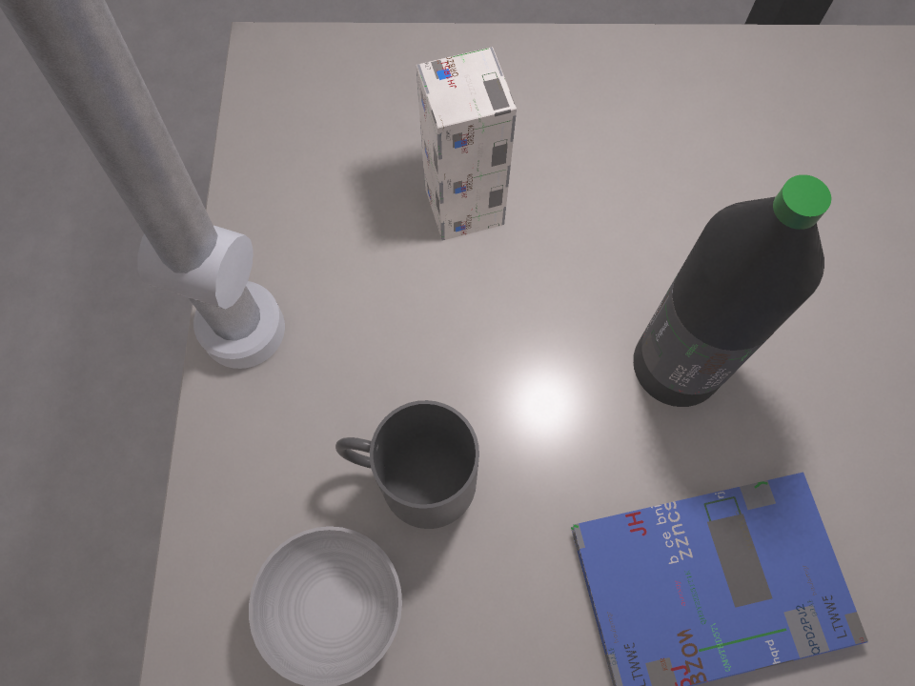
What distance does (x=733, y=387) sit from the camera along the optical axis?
30.48 inches

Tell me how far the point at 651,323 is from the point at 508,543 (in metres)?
0.237

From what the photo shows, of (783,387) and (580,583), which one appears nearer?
(580,583)

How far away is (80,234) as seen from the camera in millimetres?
1883

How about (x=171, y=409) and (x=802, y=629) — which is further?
(x=171, y=409)

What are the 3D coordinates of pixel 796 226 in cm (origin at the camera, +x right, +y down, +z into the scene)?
(21.3, -7.3, 49.9)

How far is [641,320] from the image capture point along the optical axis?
31.48 inches

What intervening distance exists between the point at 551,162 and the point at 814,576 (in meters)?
0.484

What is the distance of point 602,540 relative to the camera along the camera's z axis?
705 mm

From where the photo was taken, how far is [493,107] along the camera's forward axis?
65.9 cm

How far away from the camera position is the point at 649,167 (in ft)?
2.837

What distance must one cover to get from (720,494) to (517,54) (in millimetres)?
539

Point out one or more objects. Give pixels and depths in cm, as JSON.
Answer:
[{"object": "box", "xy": [466, 140], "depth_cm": 68.0}, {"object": "mug", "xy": [421, 462], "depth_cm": 74.4}]

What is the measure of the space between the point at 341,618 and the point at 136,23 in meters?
1.939

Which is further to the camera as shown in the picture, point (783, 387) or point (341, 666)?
point (783, 387)

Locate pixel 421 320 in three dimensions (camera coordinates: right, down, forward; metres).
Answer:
(-0.036, -0.023, 0.800)

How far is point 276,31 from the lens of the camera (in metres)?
0.933

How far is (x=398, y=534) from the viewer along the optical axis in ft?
2.374
